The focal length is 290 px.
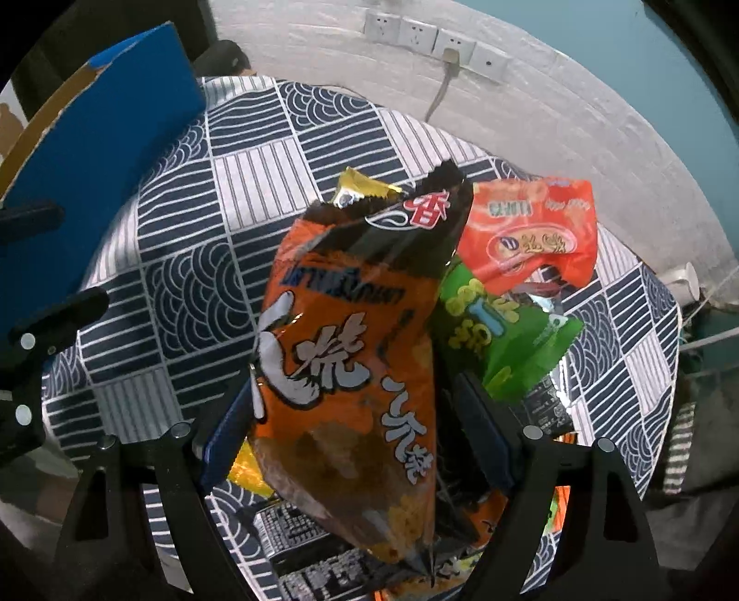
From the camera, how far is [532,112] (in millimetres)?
468

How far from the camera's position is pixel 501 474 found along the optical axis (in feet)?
0.202

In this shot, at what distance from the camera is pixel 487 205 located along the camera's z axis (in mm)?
180

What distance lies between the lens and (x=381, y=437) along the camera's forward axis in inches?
3.66

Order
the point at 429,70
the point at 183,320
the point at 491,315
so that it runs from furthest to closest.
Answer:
the point at 429,70 → the point at 183,320 → the point at 491,315

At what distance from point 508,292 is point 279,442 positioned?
174 mm

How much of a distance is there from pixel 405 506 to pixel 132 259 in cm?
22.4

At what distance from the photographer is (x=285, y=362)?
83mm

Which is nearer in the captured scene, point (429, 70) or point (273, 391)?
point (273, 391)

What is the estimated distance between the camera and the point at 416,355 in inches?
4.60

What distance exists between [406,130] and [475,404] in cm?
21.3

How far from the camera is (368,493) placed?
81 mm

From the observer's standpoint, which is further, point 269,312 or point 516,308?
point 516,308

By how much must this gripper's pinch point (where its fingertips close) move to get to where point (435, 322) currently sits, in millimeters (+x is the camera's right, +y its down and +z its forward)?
(36, -25, 3)

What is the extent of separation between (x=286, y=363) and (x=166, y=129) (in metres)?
0.251

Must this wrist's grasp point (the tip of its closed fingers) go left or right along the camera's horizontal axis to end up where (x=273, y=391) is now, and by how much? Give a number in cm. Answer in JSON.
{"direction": "left", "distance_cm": 2.7}

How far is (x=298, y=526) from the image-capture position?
0.111 metres

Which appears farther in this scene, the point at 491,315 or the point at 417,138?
the point at 417,138

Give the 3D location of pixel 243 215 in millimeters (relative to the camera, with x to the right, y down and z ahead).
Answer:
(-83, -60, 189)

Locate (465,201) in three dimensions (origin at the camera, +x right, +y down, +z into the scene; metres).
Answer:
(0.035, -0.032, 0.085)

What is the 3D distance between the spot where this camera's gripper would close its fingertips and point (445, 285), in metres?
0.060

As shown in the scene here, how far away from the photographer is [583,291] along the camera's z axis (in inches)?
7.75

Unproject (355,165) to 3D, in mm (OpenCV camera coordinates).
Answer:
(-2, -104, 205)

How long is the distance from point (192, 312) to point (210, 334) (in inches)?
0.79

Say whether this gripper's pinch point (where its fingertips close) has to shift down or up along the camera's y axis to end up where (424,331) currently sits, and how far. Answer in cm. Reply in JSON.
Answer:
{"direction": "up", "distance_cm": 2.3}

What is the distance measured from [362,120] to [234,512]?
306mm

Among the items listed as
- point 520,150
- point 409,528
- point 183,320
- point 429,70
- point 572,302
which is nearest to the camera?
point 409,528
